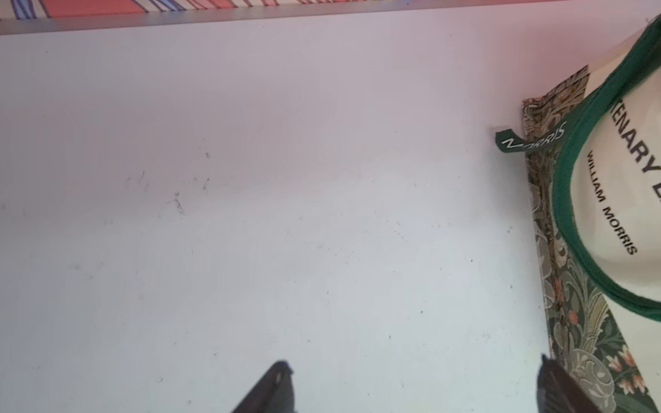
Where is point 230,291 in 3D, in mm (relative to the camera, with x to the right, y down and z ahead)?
(-82, 67, 366)

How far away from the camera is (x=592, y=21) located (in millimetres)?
471

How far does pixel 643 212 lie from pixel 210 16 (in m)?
0.491

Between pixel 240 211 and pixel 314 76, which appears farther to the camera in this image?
pixel 314 76

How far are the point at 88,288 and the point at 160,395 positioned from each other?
0.104 m

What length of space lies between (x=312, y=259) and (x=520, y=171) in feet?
0.802

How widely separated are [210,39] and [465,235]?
1.146 feet

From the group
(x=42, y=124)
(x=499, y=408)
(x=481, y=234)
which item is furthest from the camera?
(x=42, y=124)

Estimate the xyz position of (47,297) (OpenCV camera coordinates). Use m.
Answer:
(-0.220, 0.066, 0.370)

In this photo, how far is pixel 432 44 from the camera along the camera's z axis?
17.93 inches

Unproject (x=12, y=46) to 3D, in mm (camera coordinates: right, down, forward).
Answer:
(-313, -155, 451)

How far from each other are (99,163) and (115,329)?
144mm

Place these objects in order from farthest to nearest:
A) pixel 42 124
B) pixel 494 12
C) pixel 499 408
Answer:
pixel 494 12
pixel 42 124
pixel 499 408

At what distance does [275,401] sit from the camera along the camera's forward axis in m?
0.091

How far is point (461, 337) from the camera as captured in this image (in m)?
0.347

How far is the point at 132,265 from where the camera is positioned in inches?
14.79

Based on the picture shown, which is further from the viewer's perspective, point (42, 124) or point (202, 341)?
point (42, 124)

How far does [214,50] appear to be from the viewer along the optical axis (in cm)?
45.1

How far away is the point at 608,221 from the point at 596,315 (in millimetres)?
83

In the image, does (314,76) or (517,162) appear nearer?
(517,162)

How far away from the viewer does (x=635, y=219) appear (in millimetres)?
235

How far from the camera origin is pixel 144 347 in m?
0.355

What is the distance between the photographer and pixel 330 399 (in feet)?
1.107
